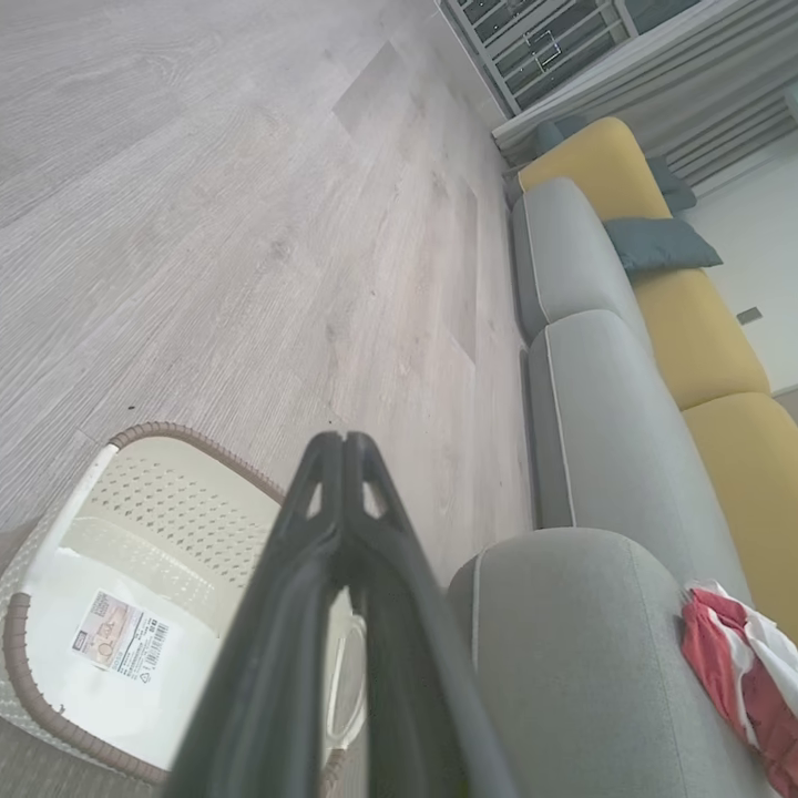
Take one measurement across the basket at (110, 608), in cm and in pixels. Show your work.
Actual span ≈ 22.9 cm
Edge pixels: (53, 745), (186, 429)
Span in pixels = √((186 − 53)² + (745 − 429)²) = 343 px
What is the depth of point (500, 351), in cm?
178.0
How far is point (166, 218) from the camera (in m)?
0.785
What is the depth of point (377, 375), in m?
1.081
